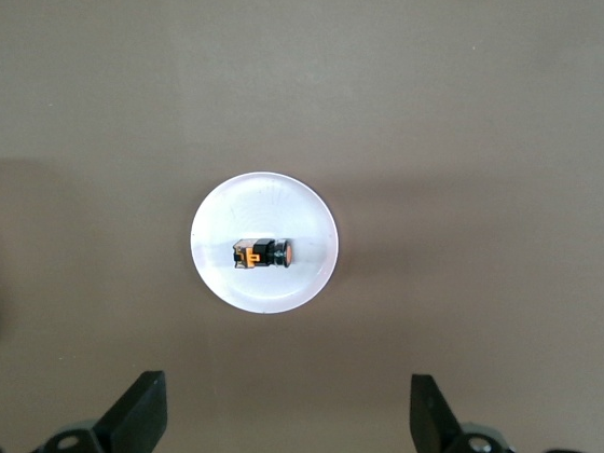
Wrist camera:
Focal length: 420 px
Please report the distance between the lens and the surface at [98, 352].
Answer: About 59.3 centimeters from the camera.
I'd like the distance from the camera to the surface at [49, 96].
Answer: About 51.2 centimeters from the camera.
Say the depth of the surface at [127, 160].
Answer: The camera is 52.6 centimeters from the surface at [127, 160].
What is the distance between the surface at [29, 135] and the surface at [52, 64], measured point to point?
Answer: Best guess: 9.1 centimeters.
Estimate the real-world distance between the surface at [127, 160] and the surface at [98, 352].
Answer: That's roughly 27.7 centimeters.
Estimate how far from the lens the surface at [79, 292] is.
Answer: Looks like 57.2 centimeters.
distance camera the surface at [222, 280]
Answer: It's 55.3 centimeters away.
